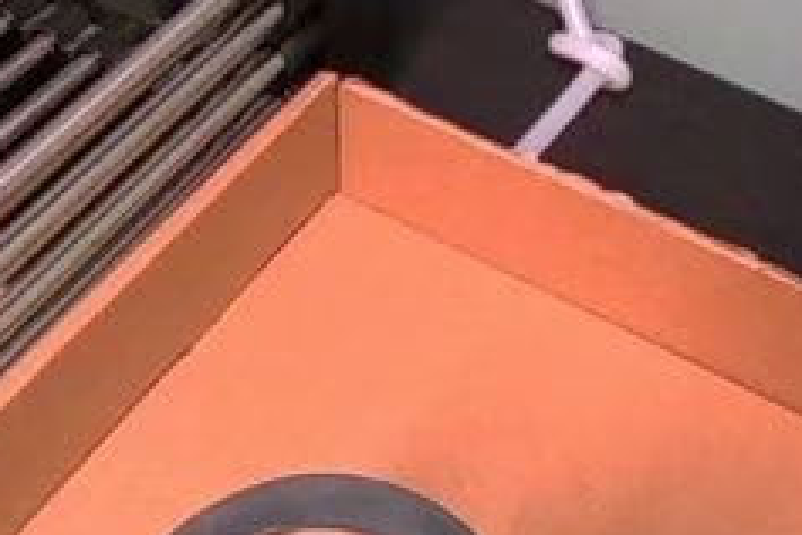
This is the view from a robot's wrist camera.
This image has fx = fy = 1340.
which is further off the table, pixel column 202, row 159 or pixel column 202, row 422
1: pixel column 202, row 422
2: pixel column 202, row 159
2
